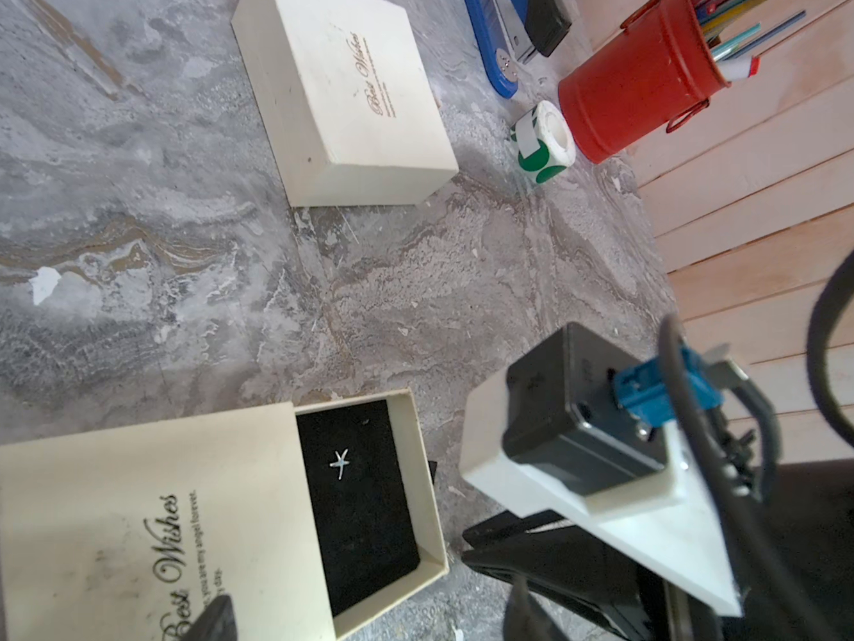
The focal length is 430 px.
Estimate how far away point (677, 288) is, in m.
0.569
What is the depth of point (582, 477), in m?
0.112
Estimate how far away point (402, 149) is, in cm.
20.9
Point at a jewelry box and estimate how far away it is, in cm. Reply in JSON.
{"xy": [140, 556], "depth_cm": 11.0}
